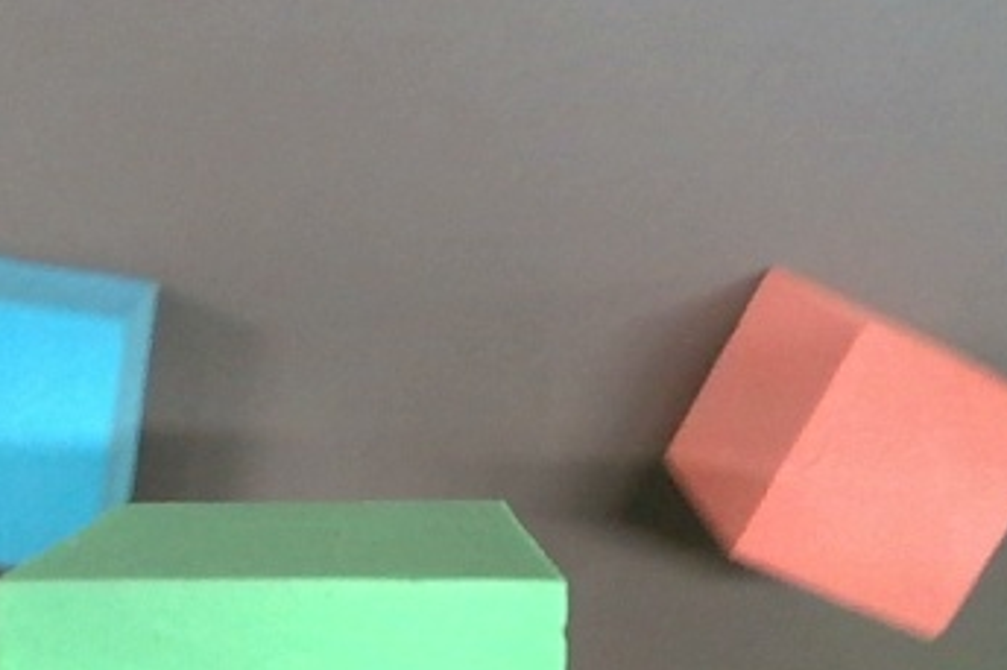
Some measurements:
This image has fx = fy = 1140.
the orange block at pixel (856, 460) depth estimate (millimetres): 256
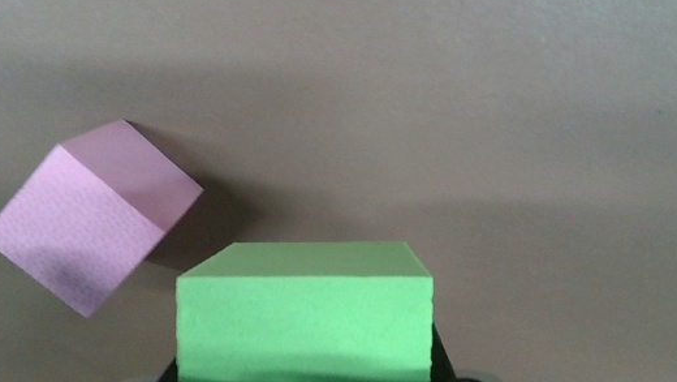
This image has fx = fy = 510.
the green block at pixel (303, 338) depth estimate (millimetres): 112
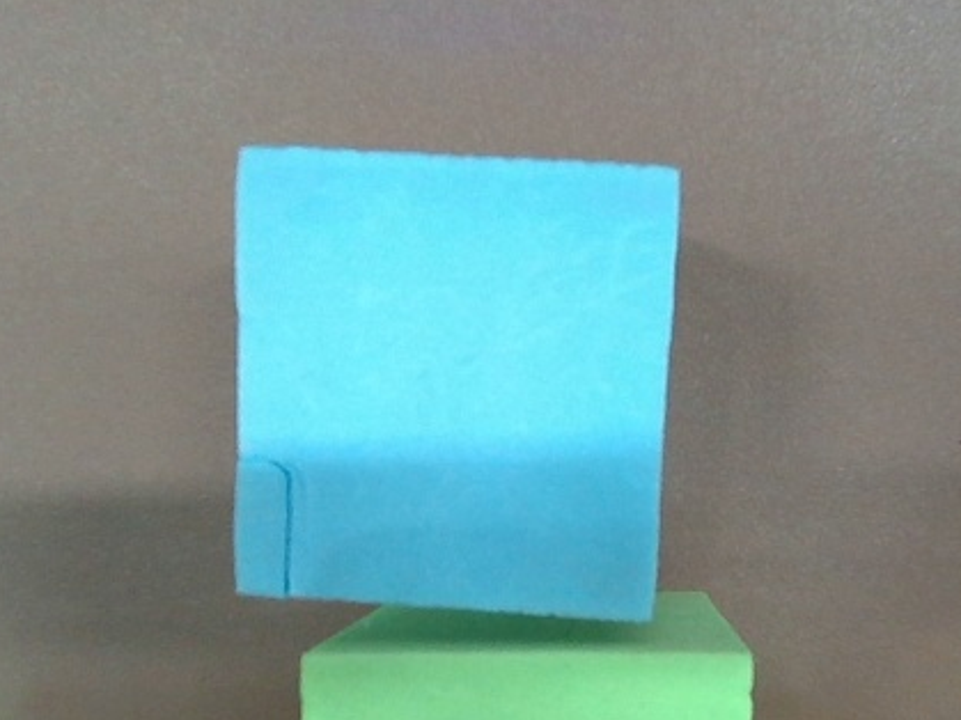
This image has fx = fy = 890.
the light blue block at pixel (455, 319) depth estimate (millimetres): 107
